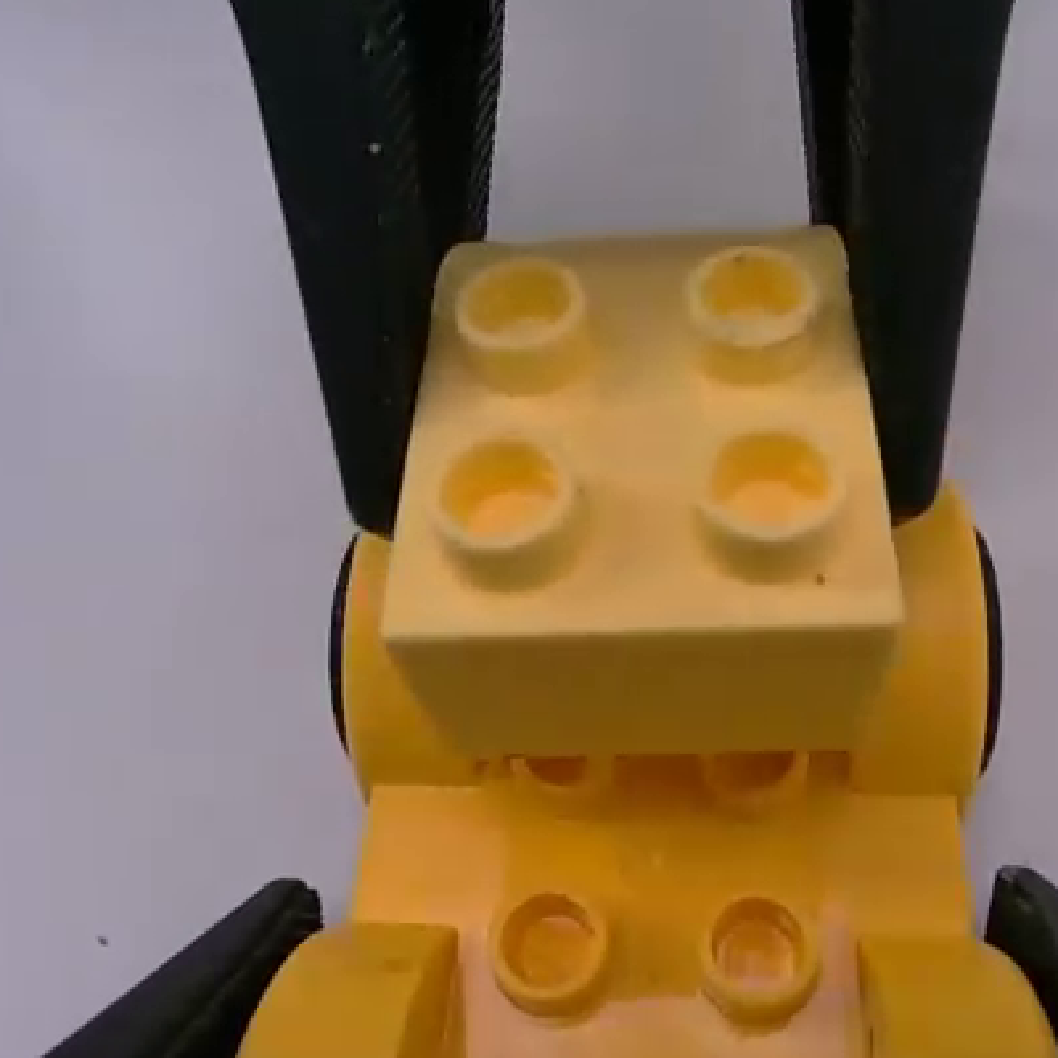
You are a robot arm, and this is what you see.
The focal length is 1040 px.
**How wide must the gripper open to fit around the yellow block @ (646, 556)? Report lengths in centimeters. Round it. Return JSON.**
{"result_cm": 3}

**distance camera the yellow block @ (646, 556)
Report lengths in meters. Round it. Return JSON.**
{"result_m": 0.07}

